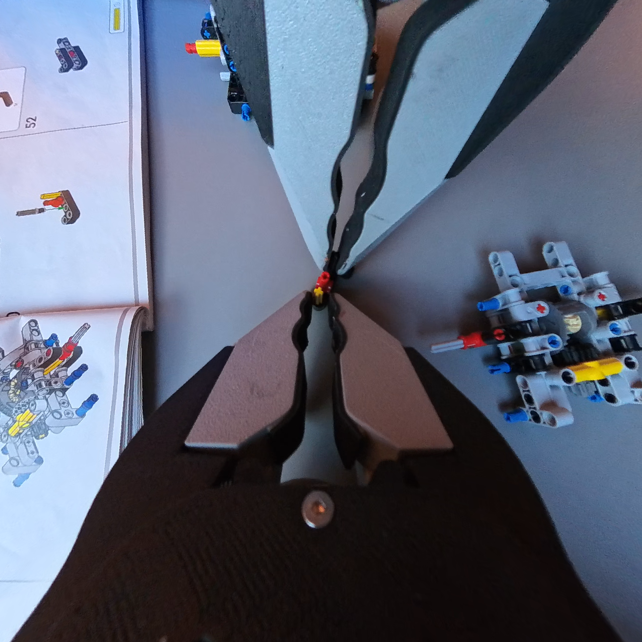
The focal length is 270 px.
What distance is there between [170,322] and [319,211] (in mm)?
104

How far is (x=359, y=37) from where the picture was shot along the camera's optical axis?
6.4 cm

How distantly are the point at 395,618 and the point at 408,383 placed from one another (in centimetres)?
5.1

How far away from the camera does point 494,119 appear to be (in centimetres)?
7.7

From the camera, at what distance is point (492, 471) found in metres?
0.06

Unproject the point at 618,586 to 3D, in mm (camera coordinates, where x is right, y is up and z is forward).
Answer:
(136, -122, 123)

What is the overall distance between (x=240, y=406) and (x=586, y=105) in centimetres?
29.3

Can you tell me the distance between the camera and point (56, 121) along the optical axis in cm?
17.4

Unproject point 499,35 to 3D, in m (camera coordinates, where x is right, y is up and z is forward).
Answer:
(0.042, 0.067, 0.063)

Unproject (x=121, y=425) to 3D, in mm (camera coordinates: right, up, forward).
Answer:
(-92, -48, 124)

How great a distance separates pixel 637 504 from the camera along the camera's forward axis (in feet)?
0.43

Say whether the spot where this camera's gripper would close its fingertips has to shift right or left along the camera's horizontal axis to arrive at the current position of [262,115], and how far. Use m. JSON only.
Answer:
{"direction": "left", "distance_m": 0.017}

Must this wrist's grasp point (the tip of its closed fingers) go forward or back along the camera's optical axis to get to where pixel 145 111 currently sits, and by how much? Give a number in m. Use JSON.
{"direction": "forward", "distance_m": 0.028}

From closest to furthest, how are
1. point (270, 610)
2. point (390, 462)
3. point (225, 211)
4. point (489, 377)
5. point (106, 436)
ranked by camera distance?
point (270, 610) < point (390, 462) < point (106, 436) < point (489, 377) < point (225, 211)

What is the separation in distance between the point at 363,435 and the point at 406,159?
3.32 inches

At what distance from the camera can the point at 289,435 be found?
7.2 centimetres

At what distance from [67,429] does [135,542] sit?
4.58 inches

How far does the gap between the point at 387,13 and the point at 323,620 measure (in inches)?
12.86

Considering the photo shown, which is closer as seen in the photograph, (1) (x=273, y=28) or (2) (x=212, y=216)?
(1) (x=273, y=28)

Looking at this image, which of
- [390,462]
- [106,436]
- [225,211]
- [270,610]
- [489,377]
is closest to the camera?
[270,610]

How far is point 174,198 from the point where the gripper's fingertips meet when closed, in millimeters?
111

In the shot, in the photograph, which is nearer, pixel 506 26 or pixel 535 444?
pixel 506 26

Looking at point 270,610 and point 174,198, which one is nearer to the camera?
point 270,610

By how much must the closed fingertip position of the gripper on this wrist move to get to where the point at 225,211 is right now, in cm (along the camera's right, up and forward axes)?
(-5.9, 5.3, 1.4)

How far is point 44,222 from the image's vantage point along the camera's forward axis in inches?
6.18

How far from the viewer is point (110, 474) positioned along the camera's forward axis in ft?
0.19

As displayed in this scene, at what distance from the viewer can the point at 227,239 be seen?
0.16 metres
